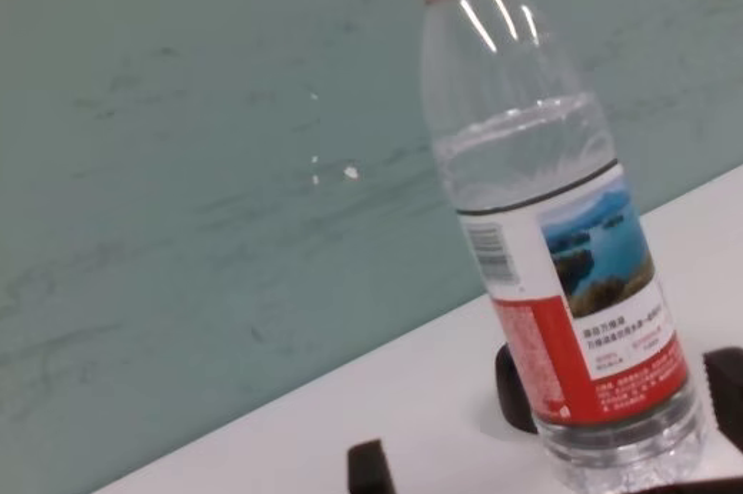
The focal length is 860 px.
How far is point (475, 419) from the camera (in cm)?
45.0
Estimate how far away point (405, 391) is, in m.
0.522
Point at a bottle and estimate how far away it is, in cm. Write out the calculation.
Position in the image: (522, 142)
Edge pixels: (465, 231), (624, 175)
Span in the image = sqrt((624 - 465)**2 + (231 - 175)**2) = 169 px
Real span ~ 6.0 cm
Depth = focal length * real span / span in the image = 860 * 6.0 / 169 = 30.5 cm
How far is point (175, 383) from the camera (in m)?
0.570
